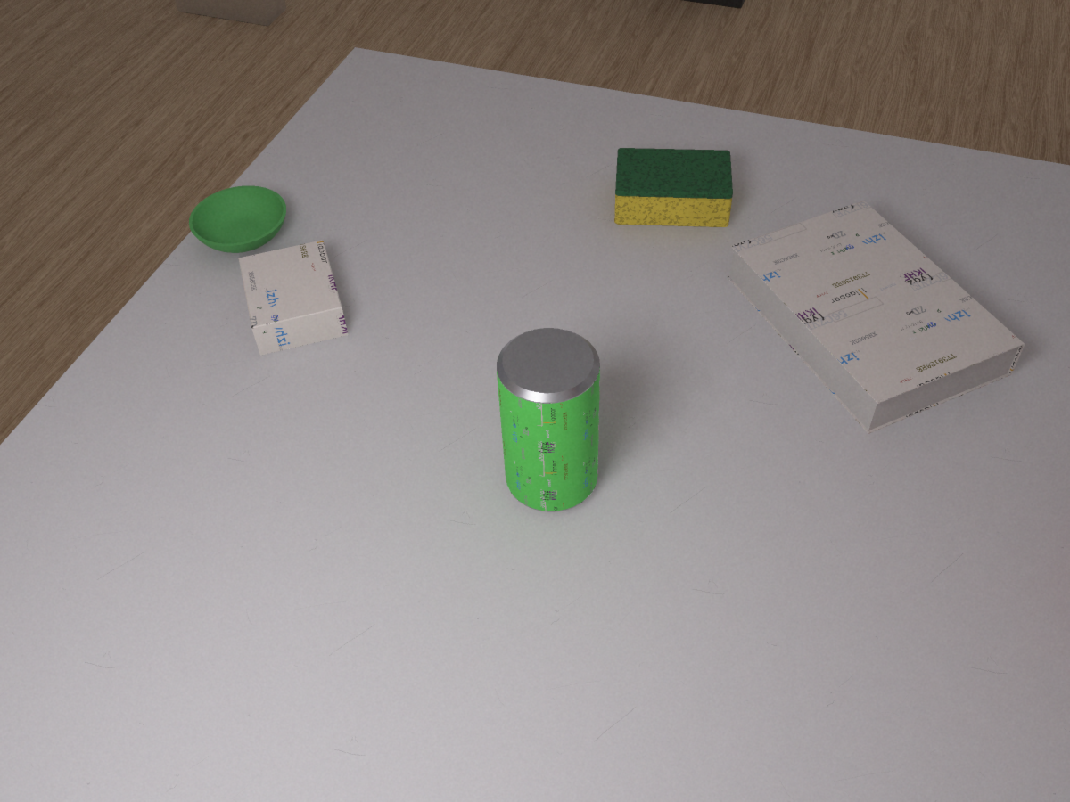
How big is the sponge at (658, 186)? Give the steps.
True span ≈ 10.1 cm
Endpoints: (615, 186), (732, 188)
Span in the image = sqrt((732 - 615)^2 + (188 - 186)^2) = 117 px
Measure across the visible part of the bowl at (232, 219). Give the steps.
True span ≈ 8.2 cm
Endpoints: (189, 219), (283, 219)
Span in the image = 283 - 189 = 94 px
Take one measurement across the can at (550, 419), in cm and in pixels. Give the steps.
True span ≈ 6.4 cm
Endpoints: (500, 419), (598, 419)
Span in the image = 598 - 500 = 98 px
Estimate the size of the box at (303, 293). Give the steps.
True span ≈ 7.1 cm
Endpoints: (247, 307), (335, 286)
Span in the image = sqrt((335 - 247)^2 + (307 - 286)^2) = 90 px
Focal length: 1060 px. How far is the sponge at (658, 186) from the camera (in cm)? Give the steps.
Depth = focal length * true span / span in the image = 1060 * 10.1 / 117 = 91.5 cm
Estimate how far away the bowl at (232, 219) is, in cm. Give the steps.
Depth = focal length * true span / span in the image = 1060 * 8.2 / 94 = 92.5 cm
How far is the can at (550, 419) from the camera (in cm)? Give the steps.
Depth = focal length * true span / span in the image = 1060 * 6.4 / 98 = 69.2 cm
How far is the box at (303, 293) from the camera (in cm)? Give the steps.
Depth = focal length * true span / span in the image = 1060 * 7.1 / 90 = 83.6 cm
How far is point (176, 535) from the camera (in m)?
0.738
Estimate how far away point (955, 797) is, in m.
0.599
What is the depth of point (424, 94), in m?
1.107
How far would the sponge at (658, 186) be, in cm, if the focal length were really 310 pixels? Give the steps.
Depth = focal length * true span / span in the image = 310 * 10.1 / 117 = 26.8 cm
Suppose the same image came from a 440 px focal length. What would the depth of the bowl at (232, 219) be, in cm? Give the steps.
Depth = focal length * true span / span in the image = 440 * 8.2 / 94 = 38.4 cm
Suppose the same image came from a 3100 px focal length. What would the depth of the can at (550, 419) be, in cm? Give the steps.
Depth = focal length * true span / span in the image = 3100 * 6.4 / 98 = 202.4 cm
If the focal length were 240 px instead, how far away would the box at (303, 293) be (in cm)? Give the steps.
Depth = focal length * true span / span in the image = 240 * 7.1 / 90 = 18.9 cm
